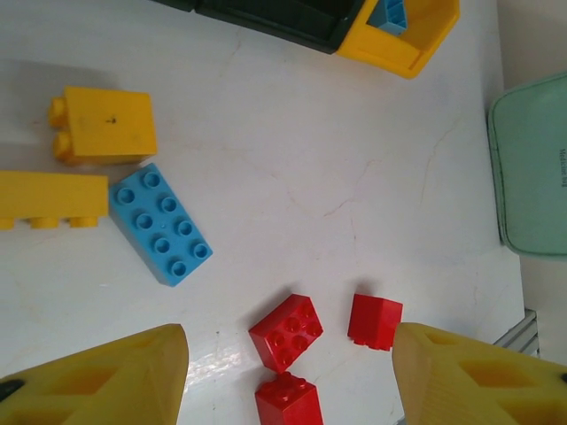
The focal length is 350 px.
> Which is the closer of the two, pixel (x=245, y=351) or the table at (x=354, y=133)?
pixel (x=245, y=351)
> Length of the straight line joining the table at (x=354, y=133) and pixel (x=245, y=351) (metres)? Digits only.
0.217
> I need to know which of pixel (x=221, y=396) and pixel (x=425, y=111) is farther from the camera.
pixel (x=425, y=111)
